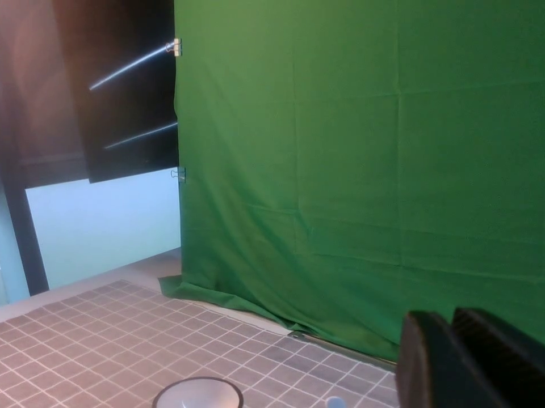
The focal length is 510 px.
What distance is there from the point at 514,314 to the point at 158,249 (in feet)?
3.27

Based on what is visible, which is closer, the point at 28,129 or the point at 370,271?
the point at 370,271

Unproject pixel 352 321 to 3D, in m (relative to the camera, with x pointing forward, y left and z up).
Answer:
(0.854, -0.133, -0.194)

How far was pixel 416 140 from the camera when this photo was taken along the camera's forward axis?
73.0 centimetres

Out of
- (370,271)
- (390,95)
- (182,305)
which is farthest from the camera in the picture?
(182,305)

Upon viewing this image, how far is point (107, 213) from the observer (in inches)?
52.85

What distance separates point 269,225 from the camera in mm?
925

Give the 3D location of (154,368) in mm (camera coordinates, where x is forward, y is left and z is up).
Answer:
(804, 186, -260)

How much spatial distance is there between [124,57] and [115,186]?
32.6cm

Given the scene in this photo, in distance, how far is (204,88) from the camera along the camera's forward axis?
3.177ft

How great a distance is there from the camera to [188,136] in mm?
1025

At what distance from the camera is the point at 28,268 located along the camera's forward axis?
1.21m

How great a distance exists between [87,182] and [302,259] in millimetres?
672

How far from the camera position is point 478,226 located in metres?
0.70

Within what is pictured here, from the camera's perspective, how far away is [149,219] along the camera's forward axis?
142.2 centimetres

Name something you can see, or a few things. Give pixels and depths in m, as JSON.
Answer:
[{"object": "green backdrop", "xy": [394, 170], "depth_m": 0.759}]

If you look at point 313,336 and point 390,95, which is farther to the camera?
point 313,336

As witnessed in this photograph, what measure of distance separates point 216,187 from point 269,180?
0.14m
